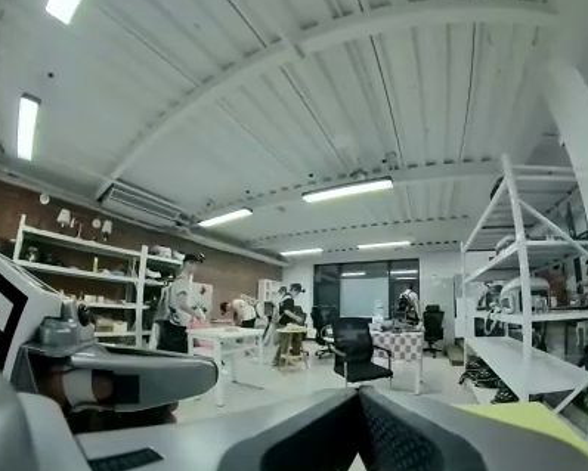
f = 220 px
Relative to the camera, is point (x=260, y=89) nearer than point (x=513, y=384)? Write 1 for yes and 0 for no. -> 0
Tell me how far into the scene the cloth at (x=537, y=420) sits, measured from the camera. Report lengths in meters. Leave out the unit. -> 0.28
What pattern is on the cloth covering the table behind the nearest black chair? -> It has a checkered pattern of light and reddish squares.
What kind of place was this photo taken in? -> It was taken in a large indoor workshop-like room with shelves, tables and several people.
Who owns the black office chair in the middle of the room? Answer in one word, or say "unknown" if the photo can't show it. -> Unknown
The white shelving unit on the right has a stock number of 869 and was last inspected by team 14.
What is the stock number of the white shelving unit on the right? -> Its stock number is 869.
